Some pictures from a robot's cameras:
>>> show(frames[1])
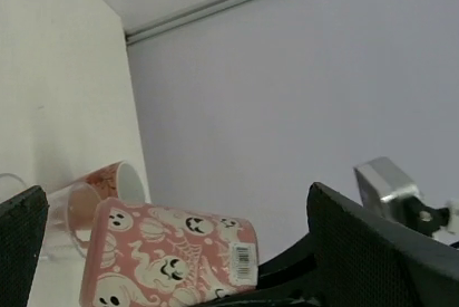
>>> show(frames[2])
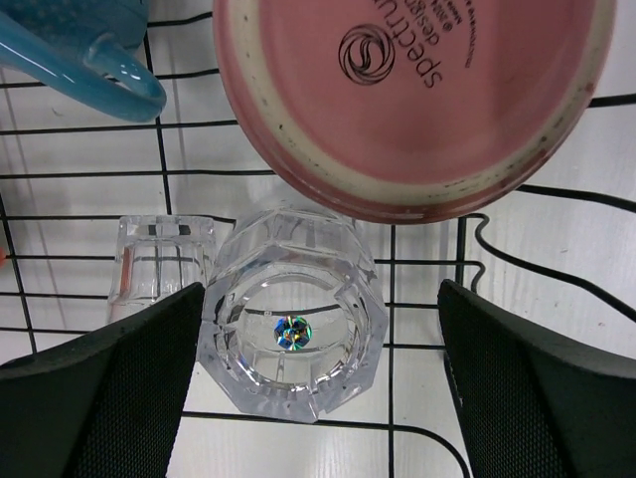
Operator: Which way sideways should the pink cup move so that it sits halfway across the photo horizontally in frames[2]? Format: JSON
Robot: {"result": "left"}
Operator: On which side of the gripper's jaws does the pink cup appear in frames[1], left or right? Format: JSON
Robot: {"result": "left"}
